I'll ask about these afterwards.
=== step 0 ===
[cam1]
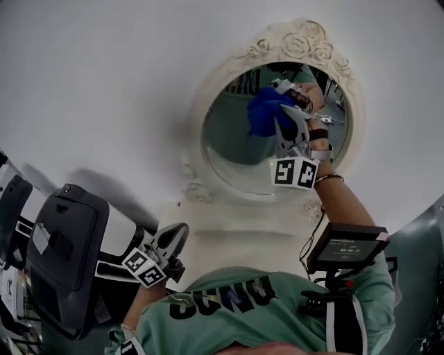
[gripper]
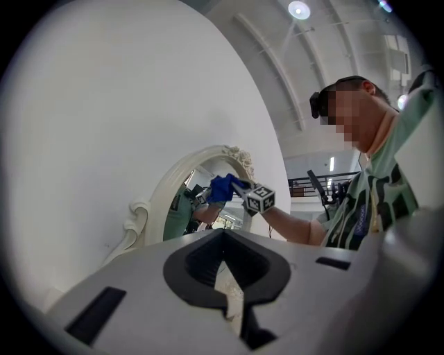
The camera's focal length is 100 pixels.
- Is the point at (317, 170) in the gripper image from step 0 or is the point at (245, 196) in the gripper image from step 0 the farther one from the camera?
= point at (317, 170) in the gripper image from step 0
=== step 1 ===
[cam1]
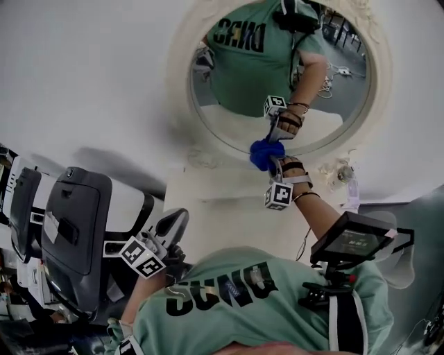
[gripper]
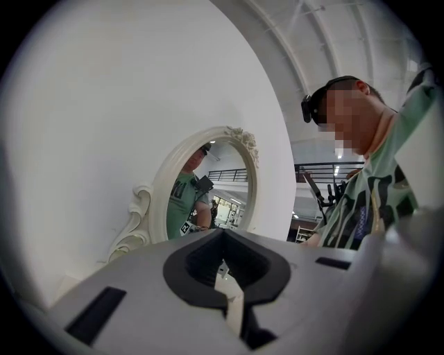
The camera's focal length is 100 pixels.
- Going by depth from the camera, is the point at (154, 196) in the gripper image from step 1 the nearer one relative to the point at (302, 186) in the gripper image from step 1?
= Yes.
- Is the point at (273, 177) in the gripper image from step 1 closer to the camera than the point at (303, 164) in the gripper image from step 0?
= Yes.
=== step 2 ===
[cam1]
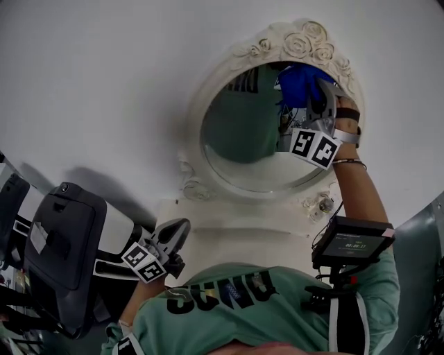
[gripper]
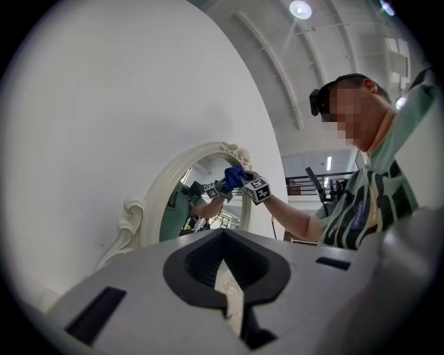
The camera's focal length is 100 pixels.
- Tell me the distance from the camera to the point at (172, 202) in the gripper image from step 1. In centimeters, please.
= 31.7
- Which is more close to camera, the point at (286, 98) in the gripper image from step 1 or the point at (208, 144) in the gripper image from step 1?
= point at (208, 144) in the gripper image from step 1
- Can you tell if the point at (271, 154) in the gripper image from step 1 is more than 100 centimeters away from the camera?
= No.
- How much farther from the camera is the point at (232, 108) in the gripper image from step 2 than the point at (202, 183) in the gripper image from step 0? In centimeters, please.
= 21.1
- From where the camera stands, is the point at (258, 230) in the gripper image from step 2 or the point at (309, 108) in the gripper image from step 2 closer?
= point at (258, 230) in the gripper image from step 2
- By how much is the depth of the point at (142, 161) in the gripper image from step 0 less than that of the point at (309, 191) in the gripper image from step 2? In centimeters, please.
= 347.2
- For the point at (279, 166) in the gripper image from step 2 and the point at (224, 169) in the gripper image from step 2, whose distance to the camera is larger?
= point at (279, 166) in the gripper image from step 2
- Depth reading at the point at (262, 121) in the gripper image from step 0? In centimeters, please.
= 108.5
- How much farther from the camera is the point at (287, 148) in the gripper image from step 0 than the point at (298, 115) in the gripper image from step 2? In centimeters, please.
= 124.4
